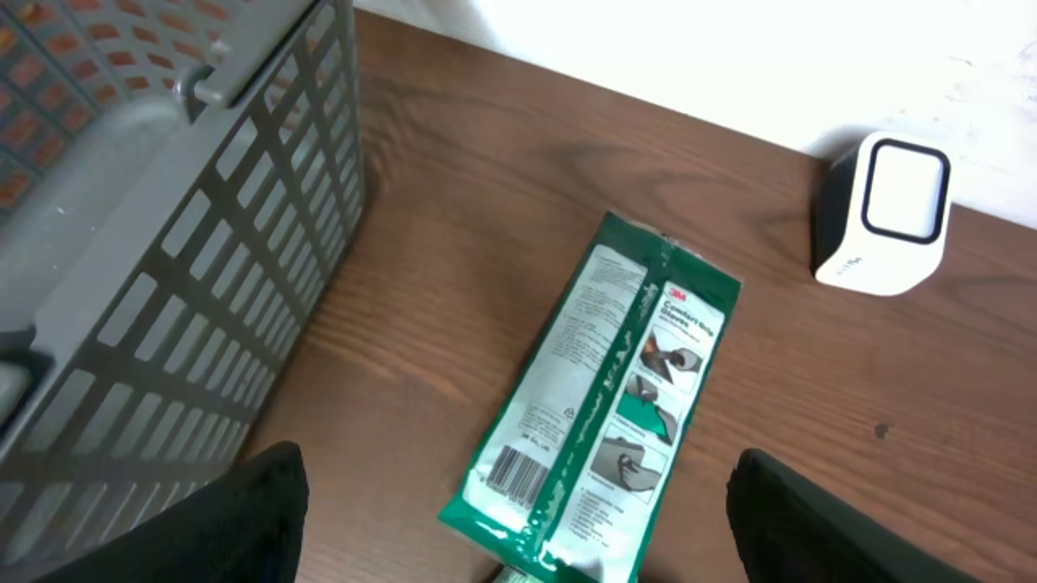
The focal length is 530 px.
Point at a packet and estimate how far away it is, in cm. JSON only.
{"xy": [600, 412], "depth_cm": 39.6}
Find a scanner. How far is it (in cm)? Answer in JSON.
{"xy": [883, 214], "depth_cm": 44.1}
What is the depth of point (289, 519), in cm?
8.9
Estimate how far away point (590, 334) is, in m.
0.422
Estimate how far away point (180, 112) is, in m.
0.165
